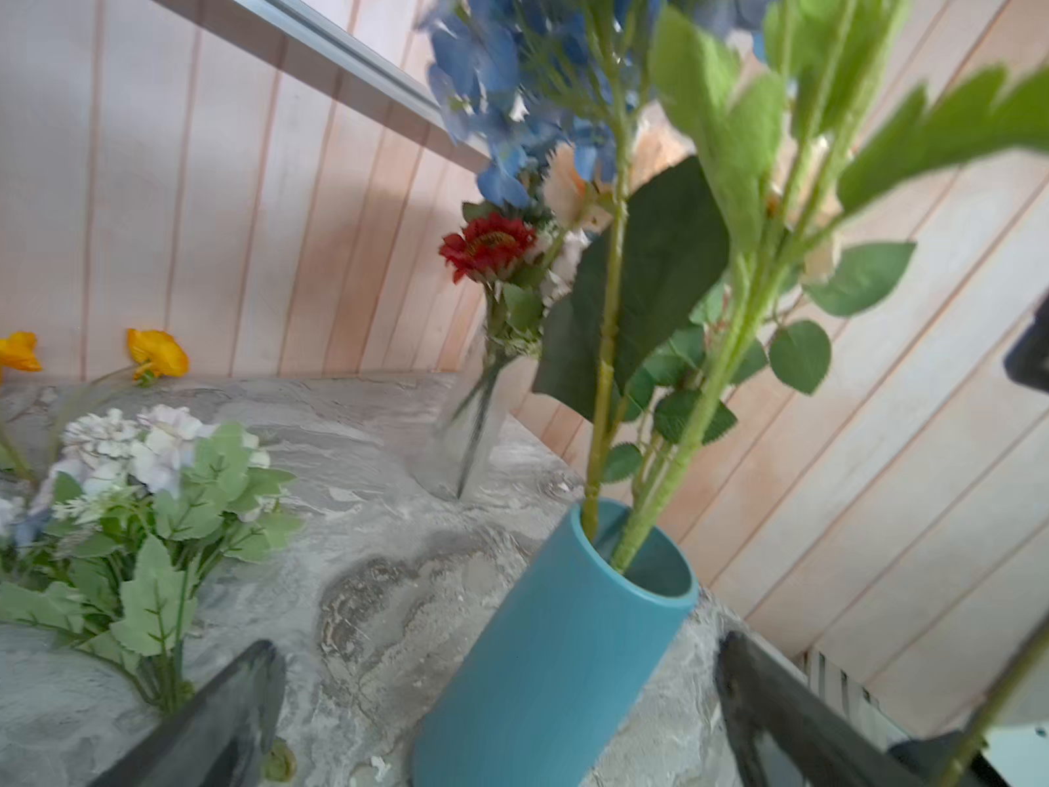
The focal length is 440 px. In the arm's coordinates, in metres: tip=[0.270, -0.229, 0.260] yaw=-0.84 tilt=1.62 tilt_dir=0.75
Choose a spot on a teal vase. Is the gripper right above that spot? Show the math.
Teal vase: pixel (520, 725)
Spot straight below the gripper: below the image
Error right in the image ≈ 0.072 m
Error up in the image ≈ 0.082 m
Image right, in the arm's axes = (cos(yaw), sin(yaw)) = (cos(-0.84), sin(-0.84)) = (0.667, -0.745)
Image up, in the arm's axes = (-sin(yaw), cos(yaw)) = (0.745, 0.667)
Move = error right × image right + error up × image up = 0.072 × (0.667, -0.745) + 0.082 × (0.745, 0.667) = (0.109, 0.001) m
Target = tip + move = (0.270, -0.229) + (0.109, 0.001) = (0.379, -0.228) m
Distance to move = √(0.109² + 0.001²) = 0.109 m
Lined up (within 0.02 m)? 0.109 ≥ 0.02, so no
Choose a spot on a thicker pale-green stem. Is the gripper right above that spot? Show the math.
Thicker pale-green stem: pixel (603, 430)
Spot straight below the gripper: below the image
Error right in the image ≈ 0.059 m
Error up in the image ≈ 0.134 m
Image right, in the arm's axes = (cos(yaw), sin(yaw)) = (cos(-0.84), sin(-0.84)) = (0.667, -0.745)
Image up, in the arm's axes = (-sin(yaw), cos(yaw)) = (0.745, 0.667)
Move = error right × image right + error up × image up = 0.059 × (0.667, -0.745) + 0.134 × (0.745, 0.667) = (0.139, 0.045) m
Target = tip + move = (0.270, -0.229) + (0.139, 0.045) = (0.409, -0.184) m
Distance to move = √(0.139² + 0.045²) = 0.146 m
Lined up (within 0.02 m)? 0.146 ≥ 0.02, so no
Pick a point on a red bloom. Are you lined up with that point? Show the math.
Red bloom: pixel (494, 241)
Spot straight below the gripper: below the image
Error right in the image ≈ -0.017 m
Error up in the image ≈ 0.383 m
Image right, in the arm's axes = (cos(yaw), sin(yaw)) = (cos(-0.84), sin(-0.84)) = (0.667, -0.745)
Image up, in the arm's axes = (-sin(yaw), cos(yaw)) = (0.745, 0.667)
Move = error right × image right + error up × image up = -0.017 × (0.667, -0.745) + 0.383 × (0.745, 0.667) = (0.274, 0.268) m
Target = tip + move = (0.270, -0.229) + (0.274, 0.268) = (0.544, 0.039) m
Distance to move = √(0.274² + 0.268²) = 0.383 m
Lined up (within 0.02 m)? 0.383 ≥ 0.02, so no
